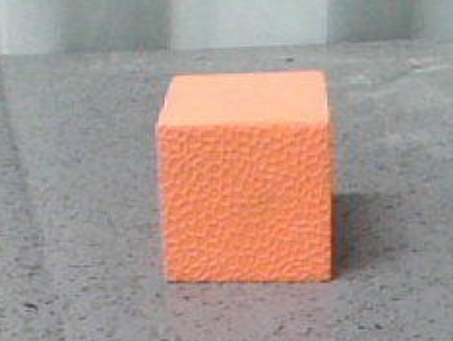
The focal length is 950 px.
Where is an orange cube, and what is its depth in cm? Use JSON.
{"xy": [246, 175], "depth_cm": 32.4}
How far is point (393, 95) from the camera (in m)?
0.537
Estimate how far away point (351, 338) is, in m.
0.305
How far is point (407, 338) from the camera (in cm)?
30.4
